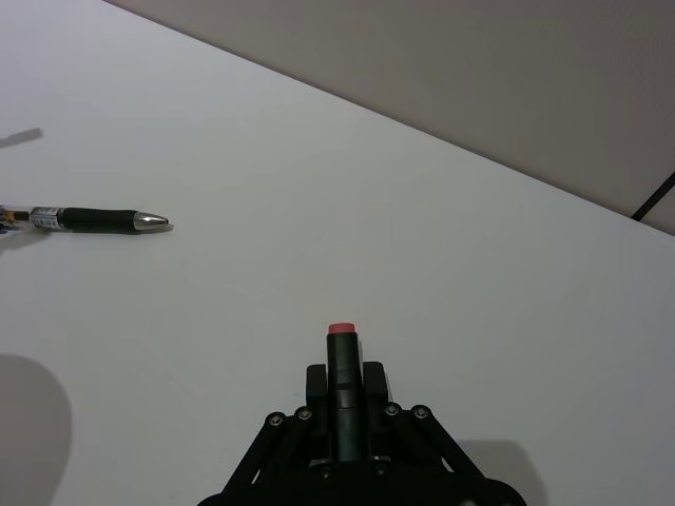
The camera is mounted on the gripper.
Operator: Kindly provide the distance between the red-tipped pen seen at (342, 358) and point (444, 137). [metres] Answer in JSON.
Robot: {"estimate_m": 0.170}
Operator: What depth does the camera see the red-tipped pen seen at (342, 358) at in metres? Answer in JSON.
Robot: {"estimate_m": 0.166}
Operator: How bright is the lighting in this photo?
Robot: Rather dim
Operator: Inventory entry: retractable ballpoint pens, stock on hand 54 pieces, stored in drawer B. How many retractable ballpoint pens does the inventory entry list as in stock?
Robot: The entry lists 54 pieces in stock.
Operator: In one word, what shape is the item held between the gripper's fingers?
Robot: Cylindrical
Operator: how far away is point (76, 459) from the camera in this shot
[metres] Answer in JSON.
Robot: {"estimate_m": 0.172}
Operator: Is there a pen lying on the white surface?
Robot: Yes, a pen is lying on the left side of the white surface.
